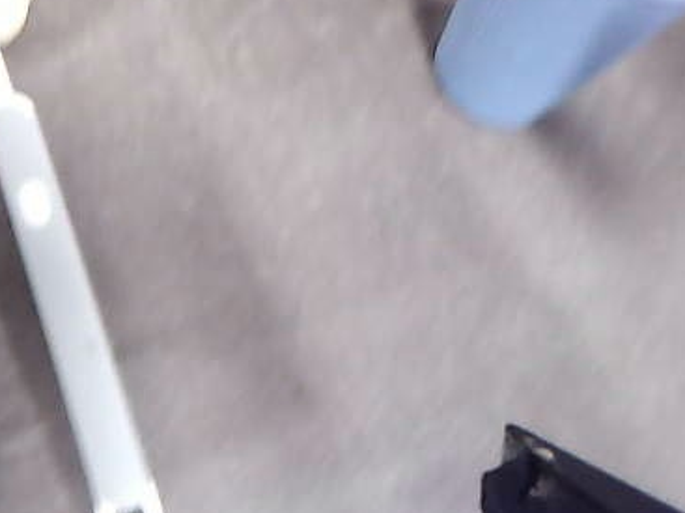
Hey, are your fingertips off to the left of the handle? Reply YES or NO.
NO
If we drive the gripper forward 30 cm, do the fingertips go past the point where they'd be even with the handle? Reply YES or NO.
YES
